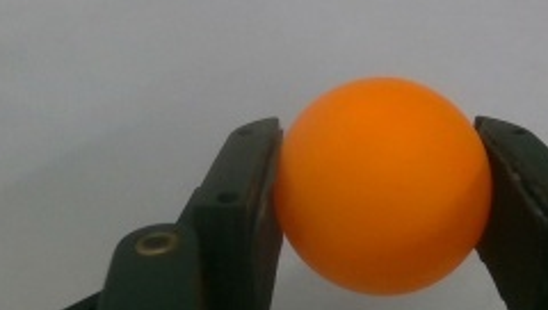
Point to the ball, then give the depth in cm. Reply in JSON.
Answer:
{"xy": [382, 185], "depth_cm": 6.9}

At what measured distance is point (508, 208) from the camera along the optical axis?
0.242ft

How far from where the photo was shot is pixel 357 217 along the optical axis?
0.073 metres

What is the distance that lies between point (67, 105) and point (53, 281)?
58 mm

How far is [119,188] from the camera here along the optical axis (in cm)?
16.5

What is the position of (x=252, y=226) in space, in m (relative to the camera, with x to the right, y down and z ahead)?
(-0.003, 0.010, 0.073)

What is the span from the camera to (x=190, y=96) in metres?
0.180

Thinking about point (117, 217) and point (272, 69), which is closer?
point (117, 217)

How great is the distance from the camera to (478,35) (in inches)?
8.03

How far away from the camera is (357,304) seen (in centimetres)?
15.6

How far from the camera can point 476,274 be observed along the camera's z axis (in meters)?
0.162

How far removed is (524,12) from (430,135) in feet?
0.596

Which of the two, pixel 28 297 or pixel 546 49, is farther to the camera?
pixel 546 49

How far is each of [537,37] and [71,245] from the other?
0.201 m

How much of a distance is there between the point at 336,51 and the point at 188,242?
0.462 feet

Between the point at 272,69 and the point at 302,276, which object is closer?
the point at 302,276

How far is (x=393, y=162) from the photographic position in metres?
0.067

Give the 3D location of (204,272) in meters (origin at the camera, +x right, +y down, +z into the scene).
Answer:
(-0.010, 0.017, 0.073)
